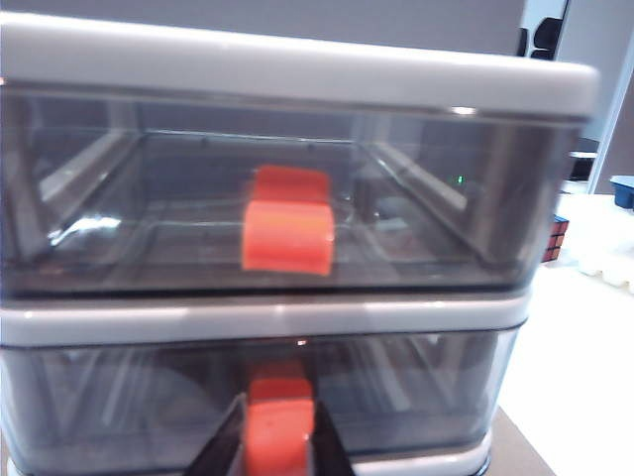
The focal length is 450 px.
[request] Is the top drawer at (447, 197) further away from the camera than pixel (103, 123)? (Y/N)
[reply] Y
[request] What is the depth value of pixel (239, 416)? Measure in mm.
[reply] Roughly 89mm
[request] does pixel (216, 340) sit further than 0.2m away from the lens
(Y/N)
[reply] N
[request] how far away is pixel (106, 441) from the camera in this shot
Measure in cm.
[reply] Roughly 10.8cm
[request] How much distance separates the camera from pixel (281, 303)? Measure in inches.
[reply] Roughly 3.9in
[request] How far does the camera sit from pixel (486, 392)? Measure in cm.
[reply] Roughly 12.8cm
